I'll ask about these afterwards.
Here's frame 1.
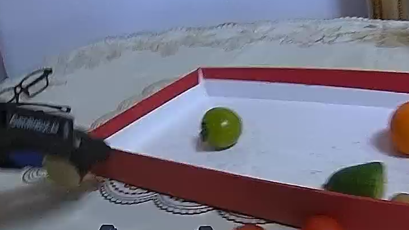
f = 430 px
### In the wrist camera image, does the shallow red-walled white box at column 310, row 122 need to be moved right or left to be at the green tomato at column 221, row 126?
left

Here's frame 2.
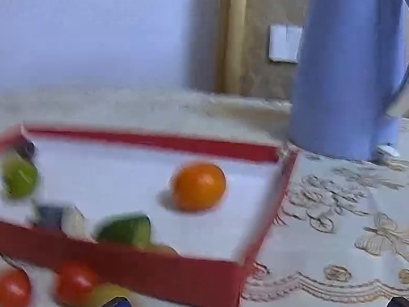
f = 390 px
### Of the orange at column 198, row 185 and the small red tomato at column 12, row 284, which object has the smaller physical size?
the small red tomato

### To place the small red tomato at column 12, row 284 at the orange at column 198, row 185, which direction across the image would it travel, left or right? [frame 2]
right

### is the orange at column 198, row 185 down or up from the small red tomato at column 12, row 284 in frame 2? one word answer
up

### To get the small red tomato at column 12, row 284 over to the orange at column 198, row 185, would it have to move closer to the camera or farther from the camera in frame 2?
farther

